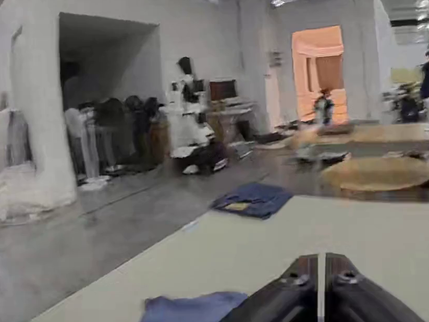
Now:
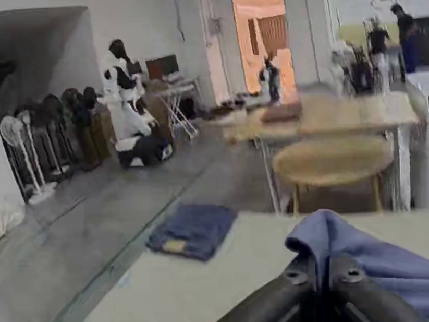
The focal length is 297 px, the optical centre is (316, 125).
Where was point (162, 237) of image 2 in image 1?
[225, 201]
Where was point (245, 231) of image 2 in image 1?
[299, 206]
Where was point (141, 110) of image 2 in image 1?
[201, 123]
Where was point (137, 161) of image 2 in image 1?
[192, 168]
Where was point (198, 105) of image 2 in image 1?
[253, 129]
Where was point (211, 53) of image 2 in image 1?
[269, 84]
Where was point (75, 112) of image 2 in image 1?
[136, 118]
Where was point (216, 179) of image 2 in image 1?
hidden
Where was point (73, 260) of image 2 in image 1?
[117, 241]
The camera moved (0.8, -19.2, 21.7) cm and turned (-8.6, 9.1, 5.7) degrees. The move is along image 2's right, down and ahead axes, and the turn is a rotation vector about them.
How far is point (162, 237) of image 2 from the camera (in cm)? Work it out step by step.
Same point in image 1: (225, 201)
Lens distortion: too large to triangulate
Estimated depth ~ 84.9 cm
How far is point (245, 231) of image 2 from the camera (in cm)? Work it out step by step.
Same point in image 1: (299, 206)
Lens distortion: too large to triangulate
Estimated depth ~ 92.8 cm
